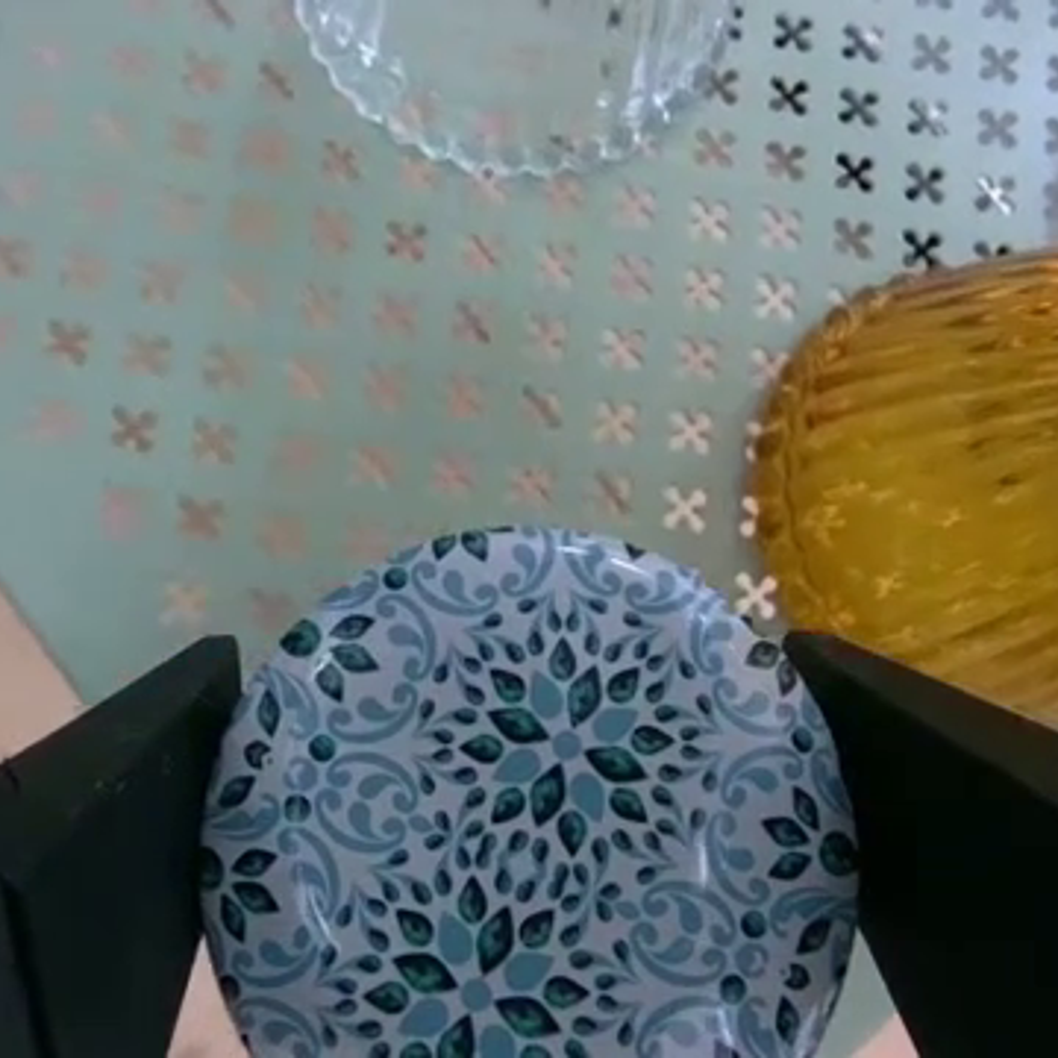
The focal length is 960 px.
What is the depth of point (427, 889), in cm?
8.6
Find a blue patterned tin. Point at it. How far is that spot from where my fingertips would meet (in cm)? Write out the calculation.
Where the fingertips would meet: at (538, 687), depth ≈ 10.9 cm
Blue patterned tin: at (521, 777), depth ≈ 8.8 cm
Ahead = object depth - fingertip depth = 8.8 - 10.9 = -2.1 cm
Right of the fingertips ≈ -0.4 cm
Down from the fingertips ≈ 0.5 cm
Total distance = √(ahead² + right² + down²) = √((-2.1)² + (-0.4)² + 0.5²) = 2.2 cm
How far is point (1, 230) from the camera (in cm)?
13.6
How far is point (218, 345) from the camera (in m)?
0.136
